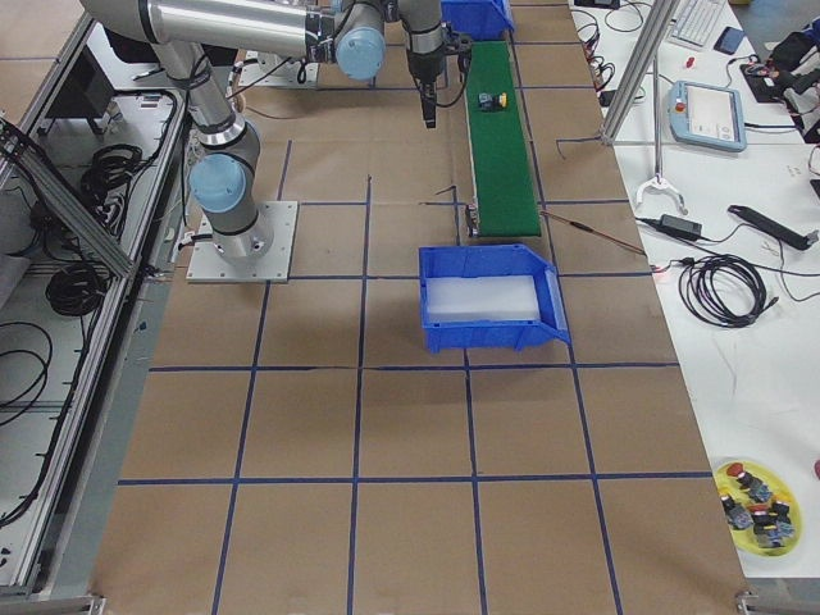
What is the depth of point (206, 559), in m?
0.879
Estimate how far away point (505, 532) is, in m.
0.894
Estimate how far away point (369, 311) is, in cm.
113.4
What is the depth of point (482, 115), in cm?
137.7
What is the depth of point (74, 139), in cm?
235.2
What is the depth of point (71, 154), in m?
2.306
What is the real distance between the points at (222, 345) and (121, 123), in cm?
197.7
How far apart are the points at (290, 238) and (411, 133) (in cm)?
51.2
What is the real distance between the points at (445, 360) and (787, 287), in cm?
93.8
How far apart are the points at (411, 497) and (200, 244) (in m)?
0.814
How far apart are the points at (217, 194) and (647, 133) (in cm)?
132.1
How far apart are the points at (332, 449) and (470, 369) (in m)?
0.343
